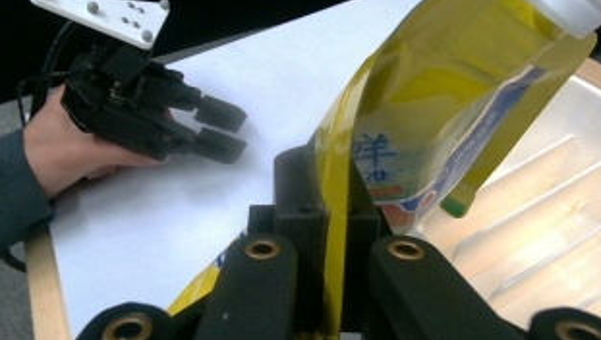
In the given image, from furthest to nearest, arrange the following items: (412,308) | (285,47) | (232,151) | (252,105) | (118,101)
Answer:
(285,47), (252,105), (232,151), (118,101), (412,308)

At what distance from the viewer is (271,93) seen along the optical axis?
43.1 centimetres

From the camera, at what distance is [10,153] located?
28.9 cm

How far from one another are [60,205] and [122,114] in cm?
12.5

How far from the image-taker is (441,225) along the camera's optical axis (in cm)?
31.9

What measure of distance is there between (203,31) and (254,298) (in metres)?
1.334

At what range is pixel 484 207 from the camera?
324mm

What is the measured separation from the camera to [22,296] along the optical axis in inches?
38.99

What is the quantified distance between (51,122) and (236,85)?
0.628ft

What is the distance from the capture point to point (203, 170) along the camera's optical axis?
0.367m

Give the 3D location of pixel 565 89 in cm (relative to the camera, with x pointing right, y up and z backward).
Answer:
(17.4, 5.3, -28.9)

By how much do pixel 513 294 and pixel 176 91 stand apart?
0.288 meters

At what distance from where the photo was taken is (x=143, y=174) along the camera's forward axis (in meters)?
0.364

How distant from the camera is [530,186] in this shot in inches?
12.59

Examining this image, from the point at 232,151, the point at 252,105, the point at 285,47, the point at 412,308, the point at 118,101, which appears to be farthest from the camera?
the point at 285,47

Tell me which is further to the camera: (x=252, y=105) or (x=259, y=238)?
(x=252, y=105)

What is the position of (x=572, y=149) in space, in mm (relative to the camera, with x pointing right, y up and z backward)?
(183, 14, -297)

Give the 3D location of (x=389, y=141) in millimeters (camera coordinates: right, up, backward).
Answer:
(33, 11, -161)

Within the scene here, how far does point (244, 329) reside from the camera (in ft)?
0.178

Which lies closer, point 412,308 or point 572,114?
point 412,308

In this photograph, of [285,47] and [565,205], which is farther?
[285,47]

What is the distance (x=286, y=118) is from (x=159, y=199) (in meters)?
0.143

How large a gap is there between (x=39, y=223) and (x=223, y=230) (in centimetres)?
15.0
